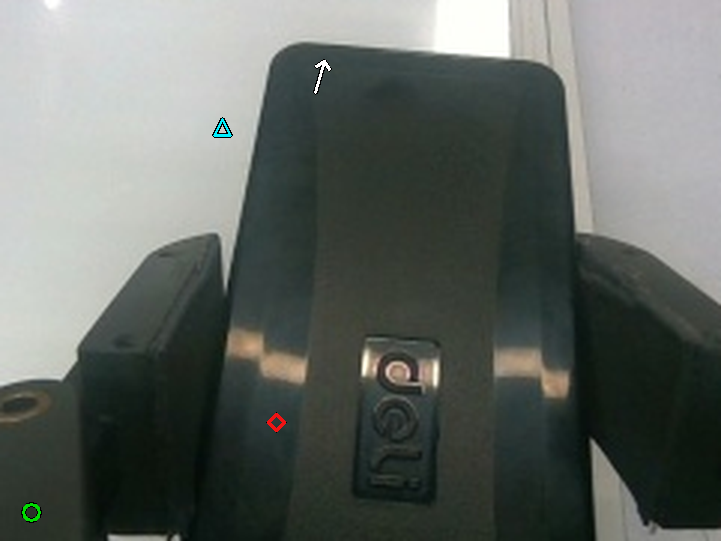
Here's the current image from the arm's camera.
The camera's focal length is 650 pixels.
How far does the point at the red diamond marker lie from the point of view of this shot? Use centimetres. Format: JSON {"value_cm": 7.9}
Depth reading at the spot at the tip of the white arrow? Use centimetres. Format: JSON {"value_cm": 10.5}
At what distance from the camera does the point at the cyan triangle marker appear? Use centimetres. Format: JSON {"value_cm": 18.3}
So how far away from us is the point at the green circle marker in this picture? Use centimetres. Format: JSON {"value_cm": 5.3}
